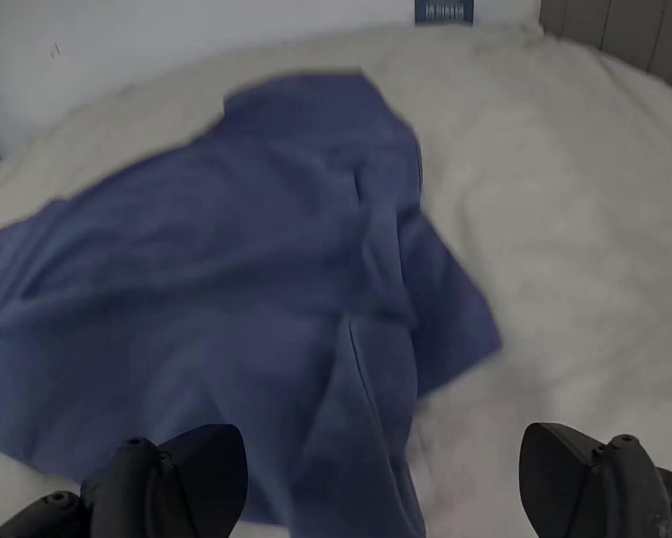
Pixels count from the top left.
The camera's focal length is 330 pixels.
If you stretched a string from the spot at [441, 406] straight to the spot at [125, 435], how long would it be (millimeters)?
187

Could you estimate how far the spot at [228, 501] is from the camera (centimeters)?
7.4

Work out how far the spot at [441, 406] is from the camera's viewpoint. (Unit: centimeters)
14.6

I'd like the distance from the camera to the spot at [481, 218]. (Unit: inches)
8.4

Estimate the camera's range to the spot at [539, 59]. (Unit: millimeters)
415

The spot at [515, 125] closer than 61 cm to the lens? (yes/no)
Yes.

